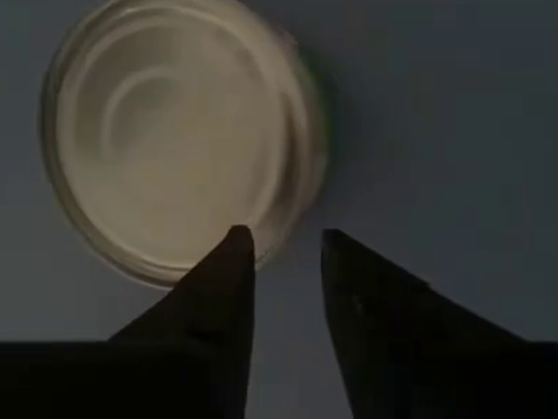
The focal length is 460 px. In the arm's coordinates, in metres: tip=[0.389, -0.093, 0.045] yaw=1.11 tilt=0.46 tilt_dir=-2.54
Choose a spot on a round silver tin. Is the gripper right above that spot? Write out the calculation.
Round silver tin: at (178, 125)
Going straight down, the gripper lands at: (338, 215)
Offset right in the image ≈ -0.041 m
Offset up in the image ≈ 0.029 m
Image right, in the arm's axes = (cos(yaw), sin(yaw)) = (cos(1.11), sin(1.11)) = (0.445, 0.896)
Image up, in the arm's axes = (-sin(yaw), cos(yaw)) = (-0.896, 0.445)
Move = offset right * image right + offset up * image up = -0.041 * (0.445, 0.896) + 0.029 * (-0.896, 0.445) = (-0.044, -0.024) m
Goal = tip + move = (0.389, -0.093) + (-0.044, -0.024) = (0.345, -0.117) m
Length of the move = sqrt((-0.044)^2 + (-0.024)^2) = 0.050 m
Lined up (within 0.02 m)? 0.050 >= 0.02, so no
